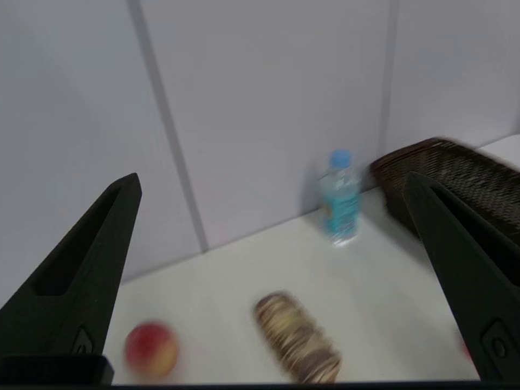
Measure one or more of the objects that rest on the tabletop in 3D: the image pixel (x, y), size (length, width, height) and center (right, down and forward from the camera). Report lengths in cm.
1. red object: [151, 348], [6.0, 5.5, 6.8], [-14.2, 22.0, 46.8] cm

